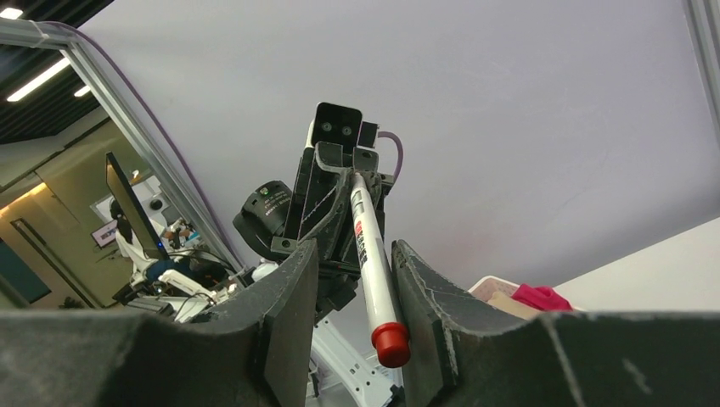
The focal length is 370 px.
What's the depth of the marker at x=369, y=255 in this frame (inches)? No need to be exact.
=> 5 in
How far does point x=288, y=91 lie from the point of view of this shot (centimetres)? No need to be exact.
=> 72 cm
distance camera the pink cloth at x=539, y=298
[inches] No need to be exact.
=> 25 in
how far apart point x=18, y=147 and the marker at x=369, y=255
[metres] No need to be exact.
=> 5.55 m
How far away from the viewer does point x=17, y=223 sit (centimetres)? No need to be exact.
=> 427 cm
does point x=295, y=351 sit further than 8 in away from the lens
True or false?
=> false
